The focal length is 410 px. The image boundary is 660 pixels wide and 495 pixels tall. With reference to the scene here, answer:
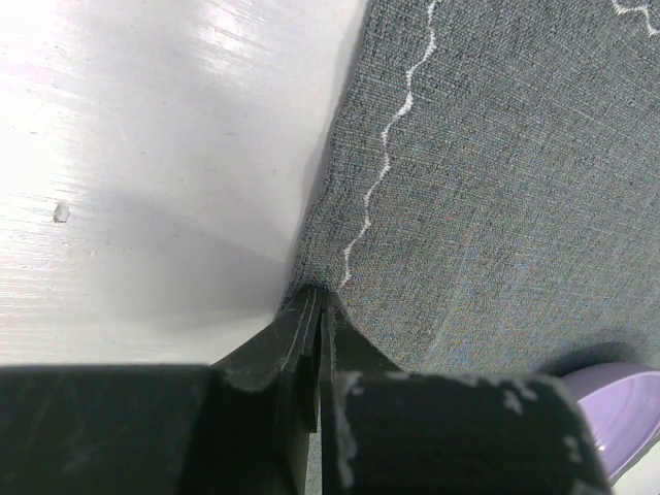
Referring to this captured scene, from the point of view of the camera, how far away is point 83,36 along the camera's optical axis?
0.086 m

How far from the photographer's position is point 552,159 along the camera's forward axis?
0.157 metres

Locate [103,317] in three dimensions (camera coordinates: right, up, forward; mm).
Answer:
(-70, -20, 122)

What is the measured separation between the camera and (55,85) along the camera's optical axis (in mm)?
89

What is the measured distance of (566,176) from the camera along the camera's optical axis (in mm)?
165

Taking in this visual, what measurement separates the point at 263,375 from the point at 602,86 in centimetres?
16.0

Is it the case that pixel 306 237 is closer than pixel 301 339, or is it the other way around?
pixel 301 339

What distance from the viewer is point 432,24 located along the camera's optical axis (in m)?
0.114

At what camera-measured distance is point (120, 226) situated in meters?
0.110

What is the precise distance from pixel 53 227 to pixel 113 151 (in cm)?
2.6

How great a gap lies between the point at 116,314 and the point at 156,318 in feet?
0.039

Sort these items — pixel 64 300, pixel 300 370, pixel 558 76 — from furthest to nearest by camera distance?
pixel 558 76 > pixel 64 300 > pixel 300 370

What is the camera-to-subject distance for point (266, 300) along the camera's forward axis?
142 mm

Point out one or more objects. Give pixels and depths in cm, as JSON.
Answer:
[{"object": "placemat", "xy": [495, 175], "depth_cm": 15.0}]

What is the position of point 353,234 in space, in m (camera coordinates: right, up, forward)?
(0.007, 0.006, 0.141)

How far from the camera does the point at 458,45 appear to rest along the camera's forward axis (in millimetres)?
120

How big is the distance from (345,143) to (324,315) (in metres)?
0.052

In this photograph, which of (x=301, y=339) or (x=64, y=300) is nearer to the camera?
(x=301, y=339)
